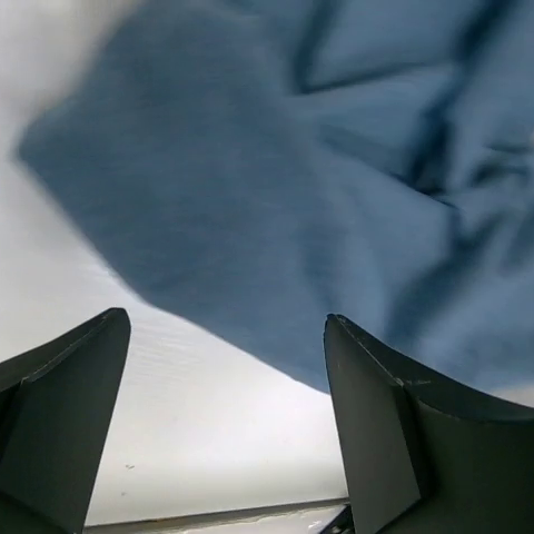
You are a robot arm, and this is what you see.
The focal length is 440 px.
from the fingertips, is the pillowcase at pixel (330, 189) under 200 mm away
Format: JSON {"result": true}
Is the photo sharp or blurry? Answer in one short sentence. The photo is somewhat blurry, especially towards the top.
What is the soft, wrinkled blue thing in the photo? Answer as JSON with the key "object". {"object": "cloth"}
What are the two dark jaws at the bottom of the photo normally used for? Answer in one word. Gripping
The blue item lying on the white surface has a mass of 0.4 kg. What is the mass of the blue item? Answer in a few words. 0.4 kg
